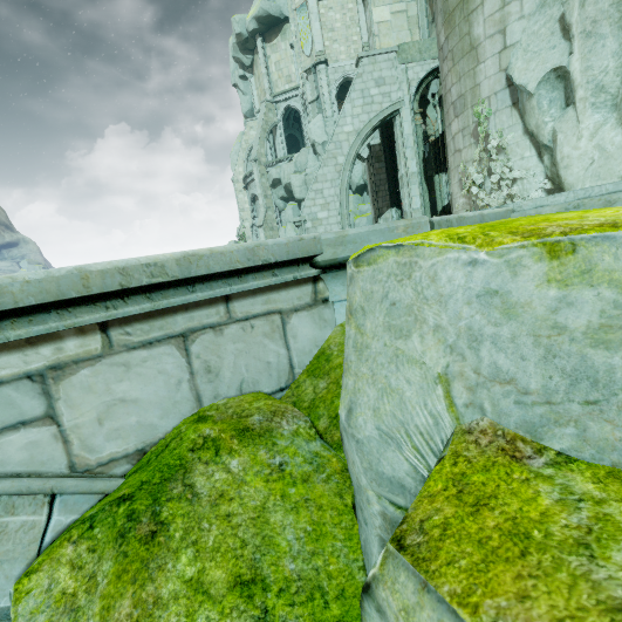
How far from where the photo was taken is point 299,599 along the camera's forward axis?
1.70 meters

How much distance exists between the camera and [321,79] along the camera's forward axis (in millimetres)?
34032

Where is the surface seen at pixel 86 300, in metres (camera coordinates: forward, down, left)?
(2.12, -0.06, 1.30)

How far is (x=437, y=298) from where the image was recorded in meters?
1.30

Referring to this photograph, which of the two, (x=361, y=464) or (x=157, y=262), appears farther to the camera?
(x=157, y=262)

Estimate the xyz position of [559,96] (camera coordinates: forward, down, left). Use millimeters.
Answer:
(7905, -4251, -4938)

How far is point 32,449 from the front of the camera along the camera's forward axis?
2007mm

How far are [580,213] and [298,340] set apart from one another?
205 cm

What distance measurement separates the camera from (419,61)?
1628 centimetres

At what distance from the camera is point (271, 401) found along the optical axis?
2.60 meters

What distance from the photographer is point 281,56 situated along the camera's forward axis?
39.9 m

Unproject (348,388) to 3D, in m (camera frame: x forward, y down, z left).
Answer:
(1.60, 0.34, -0.16)

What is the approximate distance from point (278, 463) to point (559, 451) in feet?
5.16

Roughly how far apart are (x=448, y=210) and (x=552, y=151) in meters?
13.4

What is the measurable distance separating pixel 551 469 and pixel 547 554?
32 cm

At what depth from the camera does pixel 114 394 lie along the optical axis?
2266 millimetres

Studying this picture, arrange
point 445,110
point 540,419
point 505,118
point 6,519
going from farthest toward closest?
point 445,110
point 505,118
point 6,519
point 540,419

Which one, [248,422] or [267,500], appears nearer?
[267,500]

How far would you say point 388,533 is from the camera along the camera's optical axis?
147 centimetres

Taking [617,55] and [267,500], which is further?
[617,55]

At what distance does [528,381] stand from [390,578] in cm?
69

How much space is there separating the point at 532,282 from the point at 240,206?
154ft

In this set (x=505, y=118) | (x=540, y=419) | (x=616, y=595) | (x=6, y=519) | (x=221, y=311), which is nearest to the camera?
(x=616, y=595)
